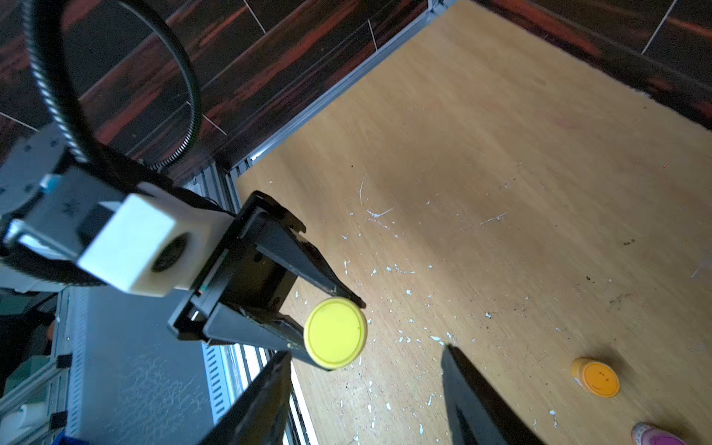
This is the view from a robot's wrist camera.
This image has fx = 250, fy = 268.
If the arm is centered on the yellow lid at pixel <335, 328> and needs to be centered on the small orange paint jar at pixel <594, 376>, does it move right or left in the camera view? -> right
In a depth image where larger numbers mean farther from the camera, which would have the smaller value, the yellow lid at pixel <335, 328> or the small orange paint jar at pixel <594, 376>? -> the yellow lid
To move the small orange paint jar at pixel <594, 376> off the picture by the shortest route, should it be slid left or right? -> right
